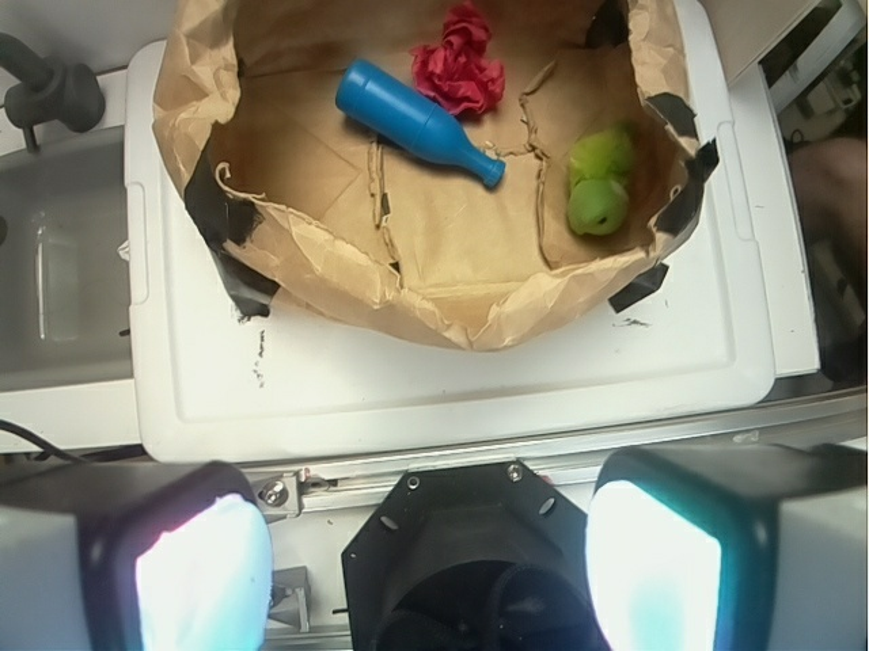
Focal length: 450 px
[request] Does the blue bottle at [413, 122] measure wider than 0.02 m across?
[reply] yes
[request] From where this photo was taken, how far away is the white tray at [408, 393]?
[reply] about 0.279 m
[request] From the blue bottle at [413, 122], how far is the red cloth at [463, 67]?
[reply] about 0.047 m
